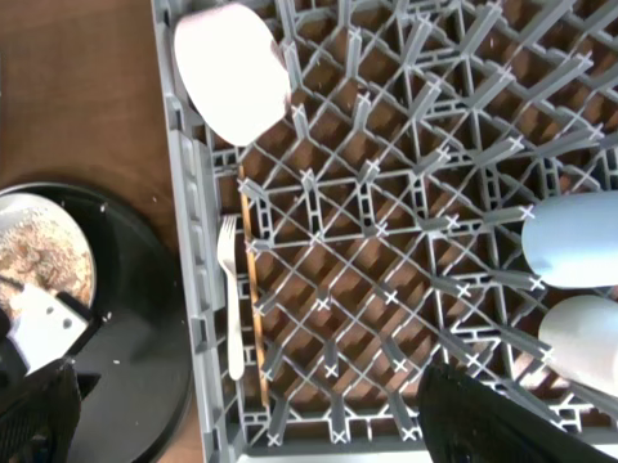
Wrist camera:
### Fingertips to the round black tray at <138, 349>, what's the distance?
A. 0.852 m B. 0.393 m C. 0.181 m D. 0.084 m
B.

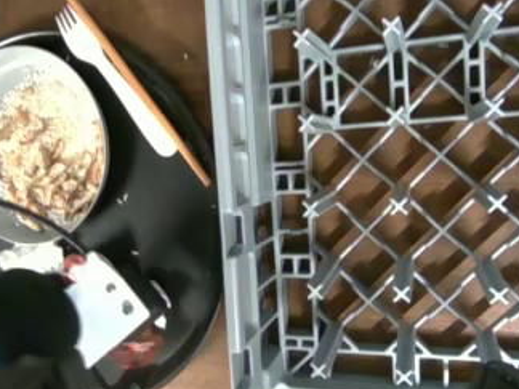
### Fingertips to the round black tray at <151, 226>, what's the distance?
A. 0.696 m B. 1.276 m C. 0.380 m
C.

